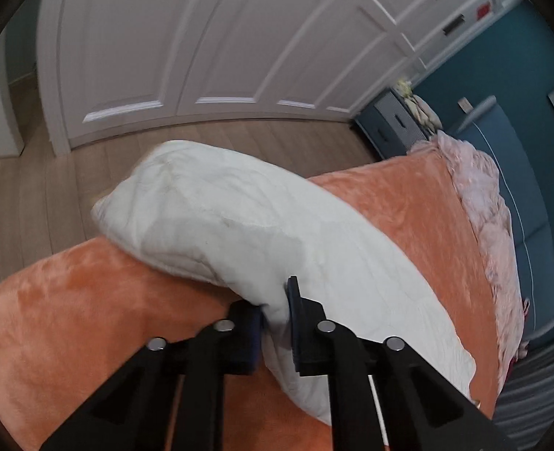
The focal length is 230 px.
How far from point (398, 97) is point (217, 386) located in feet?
5.38

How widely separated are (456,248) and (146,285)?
65.7cm

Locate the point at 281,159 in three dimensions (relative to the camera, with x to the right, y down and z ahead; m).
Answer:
(0.018, -0.283, 0.939)

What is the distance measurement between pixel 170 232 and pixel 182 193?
25mm

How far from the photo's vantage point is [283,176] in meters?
0.18

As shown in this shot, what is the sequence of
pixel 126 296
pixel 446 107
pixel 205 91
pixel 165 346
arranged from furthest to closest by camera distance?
pixel 446 107 → pixel 205 91 → pixel 126 296 → pixel 165 346

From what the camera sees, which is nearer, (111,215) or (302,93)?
(111,215)

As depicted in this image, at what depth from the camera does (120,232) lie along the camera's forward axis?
10.6cm

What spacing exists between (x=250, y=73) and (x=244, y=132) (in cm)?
27.1

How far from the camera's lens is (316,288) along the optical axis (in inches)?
5.48

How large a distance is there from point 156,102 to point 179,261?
0.71 meters

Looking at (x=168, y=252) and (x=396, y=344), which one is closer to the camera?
(x=396, y=344)

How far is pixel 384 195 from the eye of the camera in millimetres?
285

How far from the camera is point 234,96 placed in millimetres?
742

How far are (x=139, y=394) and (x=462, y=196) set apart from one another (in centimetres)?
121.4

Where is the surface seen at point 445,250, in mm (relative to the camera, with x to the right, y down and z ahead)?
(368, 54, 388)

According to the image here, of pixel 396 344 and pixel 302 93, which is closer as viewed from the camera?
pixel 396 344

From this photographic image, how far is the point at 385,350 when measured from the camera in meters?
0.06

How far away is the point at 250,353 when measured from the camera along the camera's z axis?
68 millimetres

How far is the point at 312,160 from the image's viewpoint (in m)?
1.05

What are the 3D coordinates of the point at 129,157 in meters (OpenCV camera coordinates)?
(-0.485, -0.225, 0.601)

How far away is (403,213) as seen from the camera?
0.30 meters

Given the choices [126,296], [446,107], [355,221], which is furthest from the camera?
[446,107]
